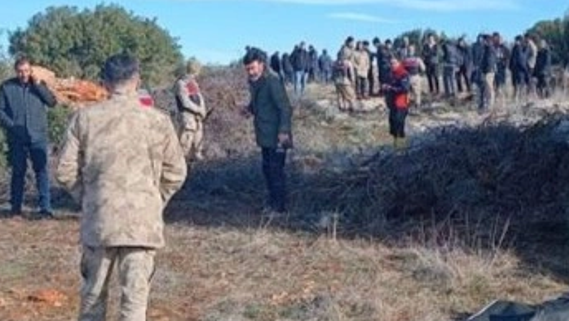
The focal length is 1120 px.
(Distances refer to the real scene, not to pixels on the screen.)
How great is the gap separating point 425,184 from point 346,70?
49.9 feet

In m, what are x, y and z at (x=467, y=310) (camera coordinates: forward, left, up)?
(7.52, -1.24, -1.02)

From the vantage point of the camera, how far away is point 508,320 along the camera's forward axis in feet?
22.2

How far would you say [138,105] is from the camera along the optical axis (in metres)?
6.14

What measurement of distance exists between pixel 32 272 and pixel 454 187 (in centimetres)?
439

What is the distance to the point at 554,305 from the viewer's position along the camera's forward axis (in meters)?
6.92

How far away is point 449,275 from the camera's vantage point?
834 centimetres

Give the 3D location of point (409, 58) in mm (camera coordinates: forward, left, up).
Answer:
(26958, -3003, 2445)

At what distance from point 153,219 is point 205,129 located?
13305mm

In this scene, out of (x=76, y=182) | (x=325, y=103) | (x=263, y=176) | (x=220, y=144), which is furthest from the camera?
(x=325, y=103)

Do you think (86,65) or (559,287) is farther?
(86,65)

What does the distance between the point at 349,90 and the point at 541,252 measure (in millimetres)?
16146

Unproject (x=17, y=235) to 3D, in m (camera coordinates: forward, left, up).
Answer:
(11.74, 2.73, -0.78)

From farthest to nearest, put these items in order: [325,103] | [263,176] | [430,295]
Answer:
1. [325,103]
2. [263,176]
3. [430,295]

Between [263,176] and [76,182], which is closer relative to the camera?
[76,182]

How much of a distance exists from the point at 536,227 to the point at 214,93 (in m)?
12.2

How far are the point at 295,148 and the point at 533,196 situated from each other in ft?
19.2

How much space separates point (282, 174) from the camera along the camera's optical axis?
492 inches

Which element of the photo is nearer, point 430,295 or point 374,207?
point 430,295

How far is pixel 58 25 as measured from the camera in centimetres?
3058

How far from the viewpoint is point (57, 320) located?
7.69m

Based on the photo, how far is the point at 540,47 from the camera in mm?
27092

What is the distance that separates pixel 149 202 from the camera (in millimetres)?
5980
